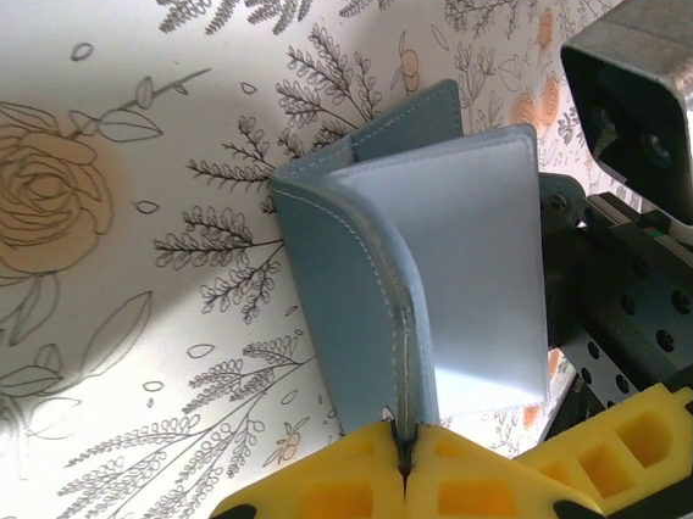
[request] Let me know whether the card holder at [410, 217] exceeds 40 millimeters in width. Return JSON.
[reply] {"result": true}
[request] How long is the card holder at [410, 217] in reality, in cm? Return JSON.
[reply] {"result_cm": 10.2}
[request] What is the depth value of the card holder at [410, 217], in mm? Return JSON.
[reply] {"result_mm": 131}
